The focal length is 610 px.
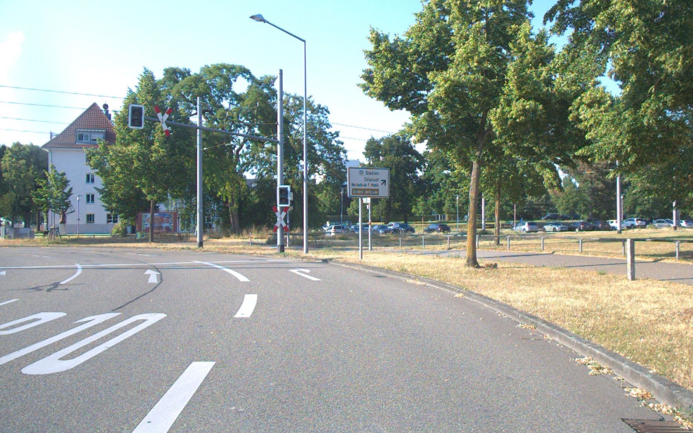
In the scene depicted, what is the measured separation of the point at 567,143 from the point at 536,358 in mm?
10914

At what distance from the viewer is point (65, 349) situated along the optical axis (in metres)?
7.28

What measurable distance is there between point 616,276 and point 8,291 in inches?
553

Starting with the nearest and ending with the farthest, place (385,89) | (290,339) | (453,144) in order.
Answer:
(290,339) → (385,89) → (453,144)

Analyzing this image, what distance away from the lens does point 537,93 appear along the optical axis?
54.0ft

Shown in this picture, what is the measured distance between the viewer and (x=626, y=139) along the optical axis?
34.2 feet

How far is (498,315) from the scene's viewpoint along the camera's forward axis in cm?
993

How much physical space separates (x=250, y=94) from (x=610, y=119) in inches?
1494

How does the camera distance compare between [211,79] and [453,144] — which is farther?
[211,79]

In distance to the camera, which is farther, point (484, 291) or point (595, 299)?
point (484, 291)

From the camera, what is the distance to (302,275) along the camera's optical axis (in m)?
17.8

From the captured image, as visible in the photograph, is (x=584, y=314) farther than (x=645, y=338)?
Yes

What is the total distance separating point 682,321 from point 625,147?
3512 millimetres

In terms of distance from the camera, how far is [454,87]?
54.3ft

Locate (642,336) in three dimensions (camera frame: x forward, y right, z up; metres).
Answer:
(7.44, 3.63, -1.40)

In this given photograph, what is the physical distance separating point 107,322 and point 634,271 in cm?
1351

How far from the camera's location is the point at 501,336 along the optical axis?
8075mm

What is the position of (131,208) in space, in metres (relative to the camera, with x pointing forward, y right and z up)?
(53.88, -18.88, 0.68)

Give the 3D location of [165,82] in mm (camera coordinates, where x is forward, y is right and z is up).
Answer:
(48192, -14275, 10048)

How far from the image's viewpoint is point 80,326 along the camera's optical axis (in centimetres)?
894

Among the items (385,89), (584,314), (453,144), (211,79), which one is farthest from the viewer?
(211,79)

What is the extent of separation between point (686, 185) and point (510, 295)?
1130 cm

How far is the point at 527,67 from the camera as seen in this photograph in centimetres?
1707
